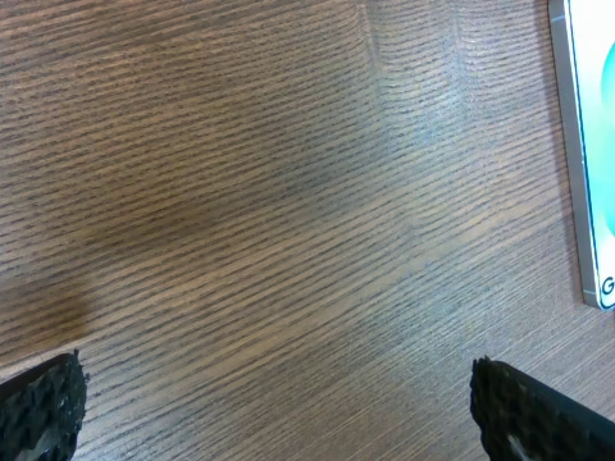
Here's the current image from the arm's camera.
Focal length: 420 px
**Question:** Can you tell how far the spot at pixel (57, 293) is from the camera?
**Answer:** Its depth is about 10.3 centimeters.

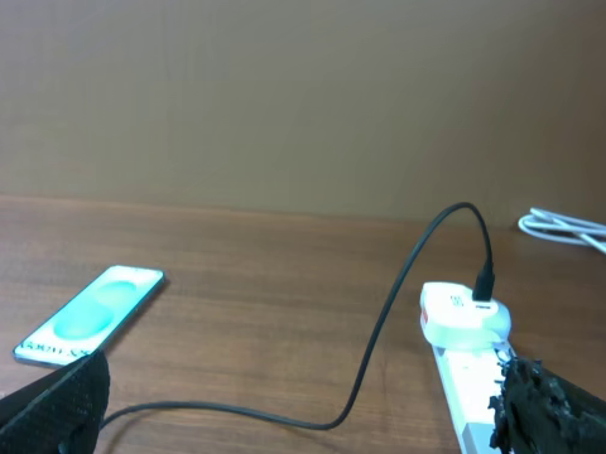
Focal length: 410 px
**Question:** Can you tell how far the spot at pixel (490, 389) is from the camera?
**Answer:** Its depth is about 30.2 centimeters.

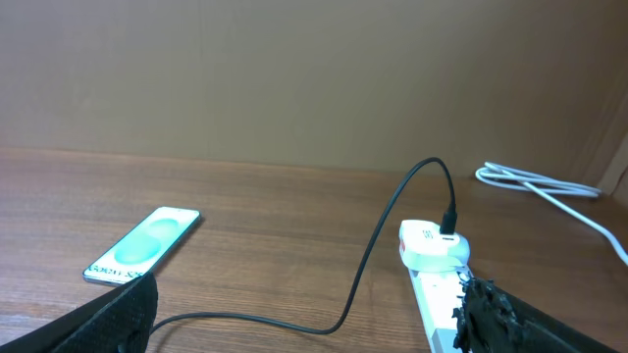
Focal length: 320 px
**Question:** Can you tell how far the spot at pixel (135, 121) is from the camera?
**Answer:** Its depth is about 61.4 centimeters.

